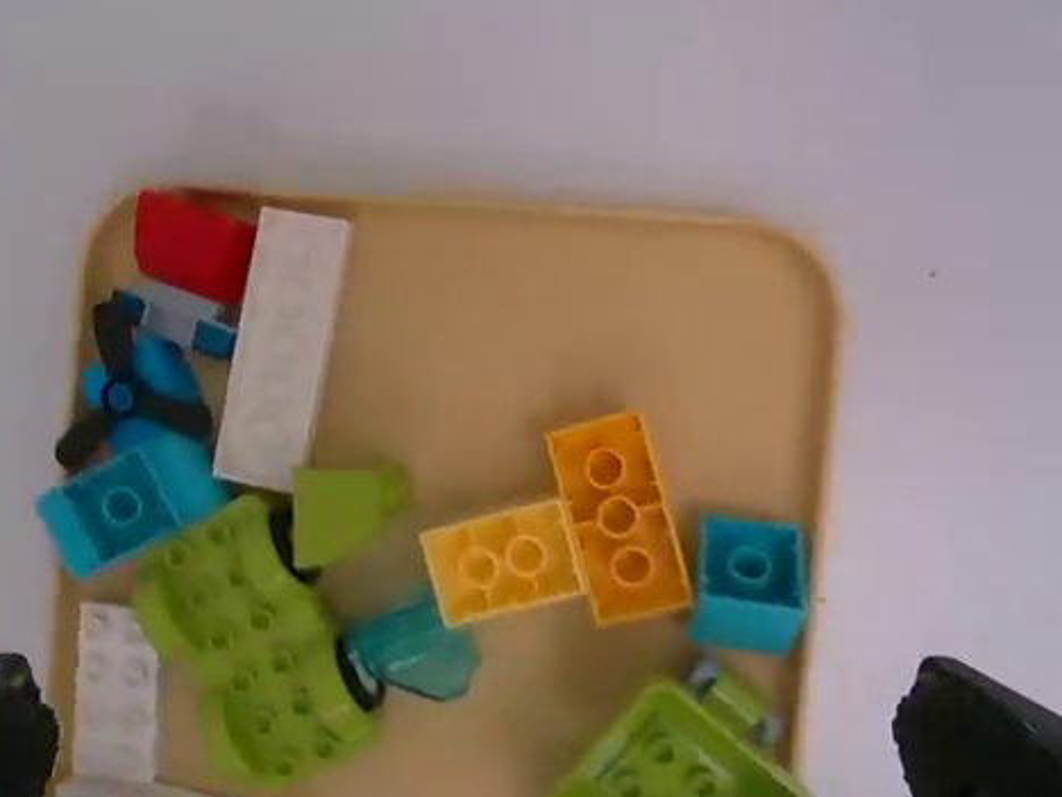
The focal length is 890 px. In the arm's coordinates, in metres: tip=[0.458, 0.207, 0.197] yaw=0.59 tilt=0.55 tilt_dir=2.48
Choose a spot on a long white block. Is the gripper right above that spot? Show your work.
Long white block: pixel (282, 353)
Spot straight below the gripper: (581, 529)
Gap right in the picture ≈ -0.104 m
Gap up in the picture ≈ 0.060 m
Picture right, in the arm's axes = (cos(yaw), sin(yaw)) = (cos(0.59), sin(0.59)) = (0.831, 0.556)
Picture up, in the arm's axes = (-sin(yaw), cos(yaw)) = (-0.556, 0.831)
Move = gap right × picture right + gap up × picture up = -0.104 × (0.831, 0.556) + 0.060 × (-0.556, 0.831) = (-0.120, -0.008) m
Goal = tip + move = (0.458, 0.207) + (-0.120, -0.008) = (0.338, 0.199) m
Length of the move = √((-0.120)² + (-0.008)²) = 0.120 m
Lined up (within 0.02 m)? 0.120 ≥ 0.02, so no
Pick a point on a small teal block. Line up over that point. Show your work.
Small teal block: pixel (752, 582)
Spot straight below the gripper: (581, 529)
Gap right in the picture ≈ 0.053 m
Gap up in the picture ≈ -0.015 m
Picture right, in the arm's axes = (cos(yaw), sin(yaw)) = (cos(0.59), sin(0.59)) = (0.831, 0.556)
Picture up, in the arm's axes = (-sin(yaw), cos(yaw)) = (-0.556, 0.831)
Move = gap right × picture right + gap up × picture up = 0.053 × (0.831, 0.556) + (-0.015) × (-0.556, 0.831) = (0.052, 0.017) m
Goal = tip + move = (0.458, 0.207) + (0.052, 0.017) = (0.510, 0.224) m
Length of the move = √(0.052² + 0.017²) = 0.055 m
Already lined up (within 0.02 m)? 0.055 ≥ 0.02, so no
